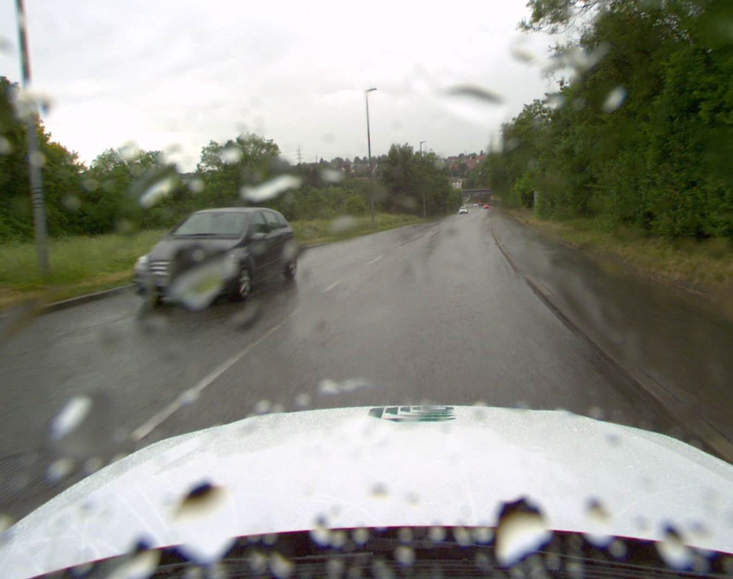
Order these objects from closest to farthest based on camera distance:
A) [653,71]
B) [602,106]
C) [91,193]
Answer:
[653,71]
[602,106]
[91,193]

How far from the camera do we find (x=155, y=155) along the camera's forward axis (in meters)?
65.3

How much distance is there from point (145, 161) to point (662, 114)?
5821 cm

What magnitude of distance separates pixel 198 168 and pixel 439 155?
34282 mm

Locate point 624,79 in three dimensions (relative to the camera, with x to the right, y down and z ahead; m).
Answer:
(6.97, -5.56, 12.98)

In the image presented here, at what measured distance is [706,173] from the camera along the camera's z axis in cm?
867

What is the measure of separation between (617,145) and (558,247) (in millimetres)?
3652

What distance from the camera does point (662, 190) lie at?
10.4 meters

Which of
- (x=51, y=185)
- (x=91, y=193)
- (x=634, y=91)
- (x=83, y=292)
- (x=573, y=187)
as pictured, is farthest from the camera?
(x=91, y=193)

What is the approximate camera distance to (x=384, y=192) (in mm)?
67854

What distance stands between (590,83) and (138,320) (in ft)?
43.8

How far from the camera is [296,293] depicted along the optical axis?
9.82 meters

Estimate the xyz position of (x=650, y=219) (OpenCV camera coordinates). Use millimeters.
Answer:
(6668, -1614, 11743)

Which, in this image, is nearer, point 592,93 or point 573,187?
point 592,93

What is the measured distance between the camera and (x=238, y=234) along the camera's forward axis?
10072 millimetres

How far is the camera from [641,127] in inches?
428

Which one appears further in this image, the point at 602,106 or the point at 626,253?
the point at 602,106

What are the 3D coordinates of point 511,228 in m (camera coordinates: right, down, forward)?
(8.26, -3.44, 28.98)

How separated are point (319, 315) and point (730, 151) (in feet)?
23.0

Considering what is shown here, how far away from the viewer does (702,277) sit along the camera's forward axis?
8.02m

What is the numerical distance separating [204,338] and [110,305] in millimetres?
1549

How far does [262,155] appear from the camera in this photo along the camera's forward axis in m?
61.1

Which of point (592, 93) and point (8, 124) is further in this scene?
point (8, 124)
